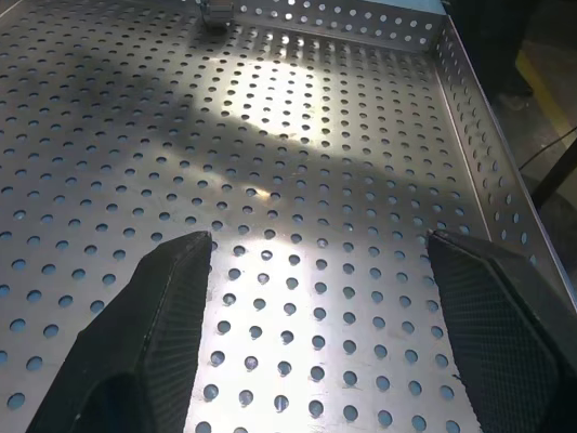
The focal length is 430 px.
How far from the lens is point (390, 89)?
14.23 inches

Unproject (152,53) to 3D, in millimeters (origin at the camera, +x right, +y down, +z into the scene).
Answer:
(-112, -134, 341)

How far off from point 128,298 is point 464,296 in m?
0.065

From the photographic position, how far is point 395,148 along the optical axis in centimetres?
30.8

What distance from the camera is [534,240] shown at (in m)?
0.228

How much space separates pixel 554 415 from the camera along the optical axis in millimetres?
62

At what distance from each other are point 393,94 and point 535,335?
0.320m

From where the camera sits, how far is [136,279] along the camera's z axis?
0.252ft

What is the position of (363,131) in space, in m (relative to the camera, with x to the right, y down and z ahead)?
(0.055, -0.063, 0.316)

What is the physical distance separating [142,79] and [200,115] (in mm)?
61

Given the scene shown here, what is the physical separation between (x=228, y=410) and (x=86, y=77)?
0.261 meters

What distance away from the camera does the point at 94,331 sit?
6.6cm

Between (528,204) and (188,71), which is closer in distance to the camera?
(528,204)

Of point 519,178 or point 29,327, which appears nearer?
point 29,327

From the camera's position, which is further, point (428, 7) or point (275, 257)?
point (428, 7)

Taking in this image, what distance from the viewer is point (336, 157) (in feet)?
0.952

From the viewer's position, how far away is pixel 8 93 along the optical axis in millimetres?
283

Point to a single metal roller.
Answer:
(217, 1)
